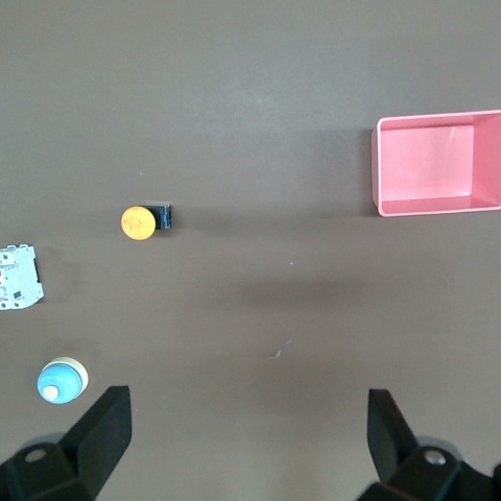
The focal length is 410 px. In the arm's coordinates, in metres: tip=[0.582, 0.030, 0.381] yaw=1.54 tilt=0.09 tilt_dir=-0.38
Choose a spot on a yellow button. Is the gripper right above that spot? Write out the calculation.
Yellow button: pixel (139, 221)
Where the gripper would land: (277, 240)
Error right in the image ~ -0.153 m
Error up in the image ~ 0.038 m
Image right, in the arm's axes = (cos(yaw), sin(yaw)) = (cos(1.54), sin(1.54)) = (0.031, 1.000)
Image up, in the arm's axes = (-sin(yaw), cos(yaw)) = (-1.000, 0.031)
Move = error right * image right + error up * image up = -0.153 * (0.031, 1.000) + 0.038 * (-1.000, 0.031) = (-0.043, -0.152) m
Target = tip + move = (0.582, 0.030) + (-0.043, -0.152) = (0.539, -0.122) m
Distance to move = sqrt((-0.043)**2 + (-0.152)**2) = 0.158 m
Lined up (within 0.02 m)? 0.158 >= 0.02, so no
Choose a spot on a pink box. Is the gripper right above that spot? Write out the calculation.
Pink box: pixel (434, 206)
Where the gripper would land: (277, 240)
Error right in the image ~ 0.195 m
Error up in the image ~ 0.047 m
Image right, in the arm's axes = (cos(yaw), sin(yaw)) = (cos(1.54), sin(1.54)) = (0.031, 1.000)
Image up, in the arm's axes = (-sin(yaw), cos(yaw)) = (-1.000, 0.031)
Move = error right * image right + error up * image up = 0.195 * (0.031, 1.000) + 0.047 * (-1.000, 0.031) = (-0.041, 0.196) m
Target = tip + move = (0.582, 0.030) + (-0.041, 0.196) = (0.541, 0.226) m
Distance to move = sqrt((-0.041)**2 + 0.196**2) = 0.200 m
Lined up (within 0.02 m)? 0.200 >= 0.02, so no
